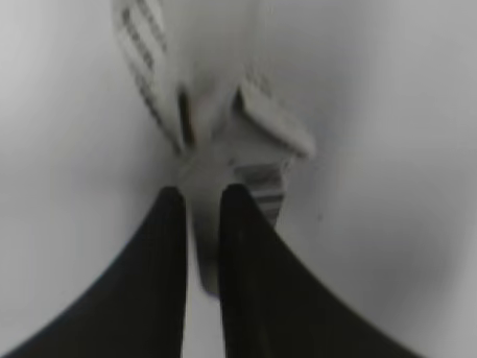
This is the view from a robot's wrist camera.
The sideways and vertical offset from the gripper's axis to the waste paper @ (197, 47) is 0.001 m left and 0.041 m up.
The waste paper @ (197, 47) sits 0.043 m from the gripper's fingertips.
